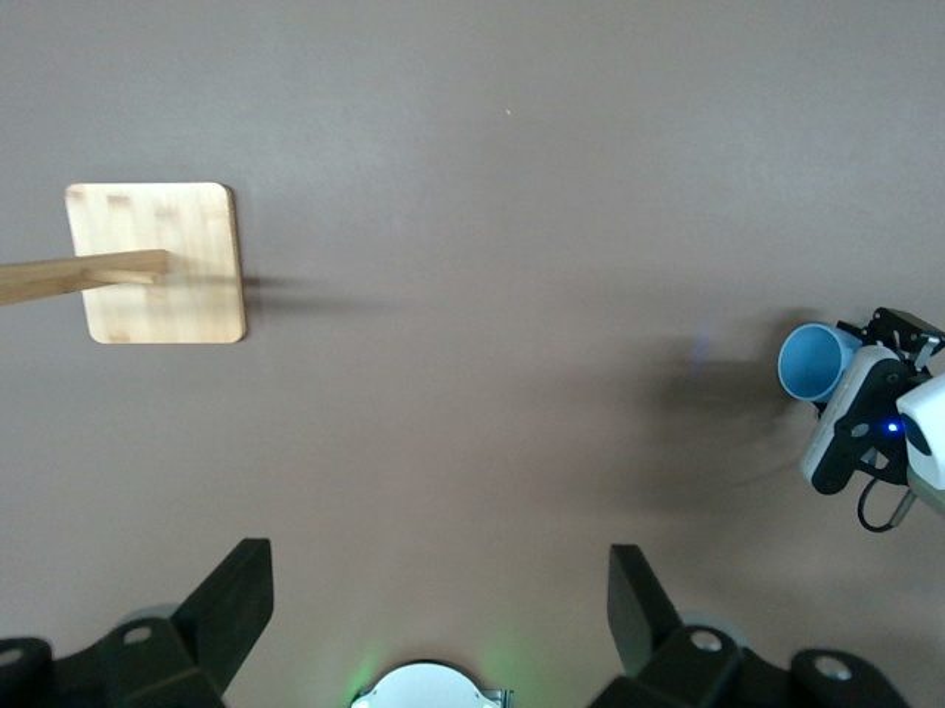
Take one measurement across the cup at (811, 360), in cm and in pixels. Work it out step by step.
Physical size ≈ 7.2 cm
Edges: (790, 396), (833, 326)
Size in the image = √((833 - 790)² + (396 - 326)²) = 82 px
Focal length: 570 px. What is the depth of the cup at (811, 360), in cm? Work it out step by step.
Depth = focal length · physical size / size in the image = 570 · 7.2 / 82 = 50.0 cm
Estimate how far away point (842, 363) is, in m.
0.478
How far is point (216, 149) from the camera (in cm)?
55.2
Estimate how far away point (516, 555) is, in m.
0.661
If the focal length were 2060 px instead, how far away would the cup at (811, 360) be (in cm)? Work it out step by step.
Depth = focal length · physical size / size in the image = 2060 · 7.2 / 82 = 180.9 cm
